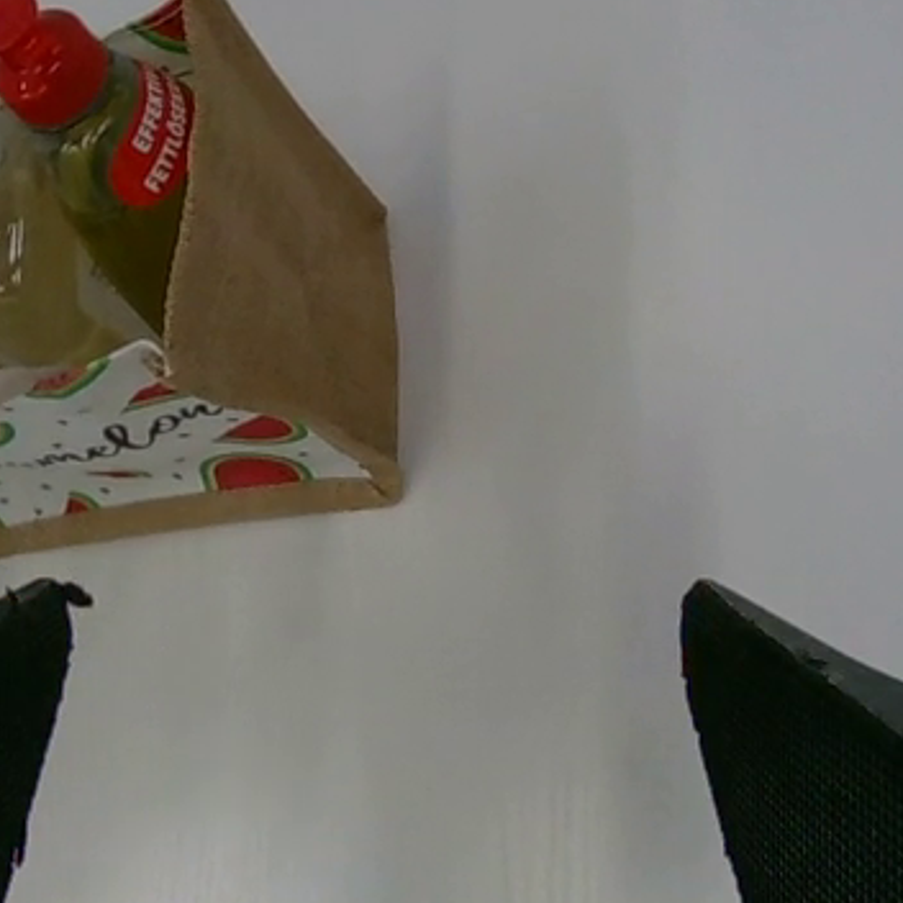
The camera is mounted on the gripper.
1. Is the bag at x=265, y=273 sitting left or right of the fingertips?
Looks like left.
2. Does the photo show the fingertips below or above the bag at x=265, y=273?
The fingertips appear below the bag at x=265, y=273 in the photo.
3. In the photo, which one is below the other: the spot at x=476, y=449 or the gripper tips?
The gripper tips appear below the spot at x=476, y=449 in the photo.
